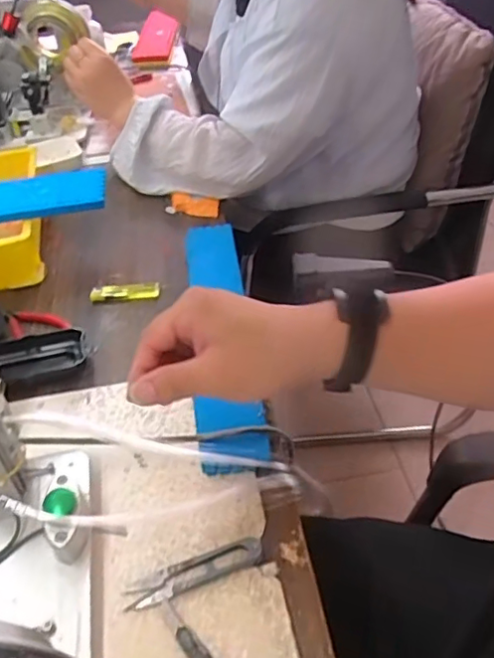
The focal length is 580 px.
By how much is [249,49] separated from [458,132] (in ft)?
1.402

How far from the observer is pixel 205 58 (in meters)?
0.965

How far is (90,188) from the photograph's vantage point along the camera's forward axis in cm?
67.7

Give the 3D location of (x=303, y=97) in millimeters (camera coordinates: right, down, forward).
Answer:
(68, -288, 693)

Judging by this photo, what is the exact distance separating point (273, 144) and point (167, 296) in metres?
0.243

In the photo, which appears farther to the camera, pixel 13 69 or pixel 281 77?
pixel 13 69

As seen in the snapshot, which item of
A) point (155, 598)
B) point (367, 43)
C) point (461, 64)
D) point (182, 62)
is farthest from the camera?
point (182, 62)

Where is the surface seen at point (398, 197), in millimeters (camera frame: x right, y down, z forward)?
(231, -208, 890)

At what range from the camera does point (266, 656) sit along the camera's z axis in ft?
1.301

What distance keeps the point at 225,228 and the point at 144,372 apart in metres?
0.354

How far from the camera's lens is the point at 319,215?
92.7cm

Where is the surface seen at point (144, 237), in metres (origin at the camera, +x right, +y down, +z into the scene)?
(-0.135, -0.123, 0.736)

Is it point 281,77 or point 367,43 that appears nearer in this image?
point 281,77

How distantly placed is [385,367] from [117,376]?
0.281 metres

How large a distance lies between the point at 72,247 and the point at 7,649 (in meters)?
0.568

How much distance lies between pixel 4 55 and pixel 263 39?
476 millimetres

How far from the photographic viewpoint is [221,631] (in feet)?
1.342

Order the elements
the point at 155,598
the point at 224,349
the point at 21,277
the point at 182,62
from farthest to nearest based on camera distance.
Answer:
1. the point at 182,62
2. the point at 21,277
3. the point at 155,598
4. the point at 224,349

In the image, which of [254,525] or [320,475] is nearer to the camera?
[254,525]

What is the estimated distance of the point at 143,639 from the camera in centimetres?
40.4

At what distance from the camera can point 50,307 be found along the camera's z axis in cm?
65.7

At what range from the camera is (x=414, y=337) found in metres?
0.406

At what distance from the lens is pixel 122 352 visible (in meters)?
0.603
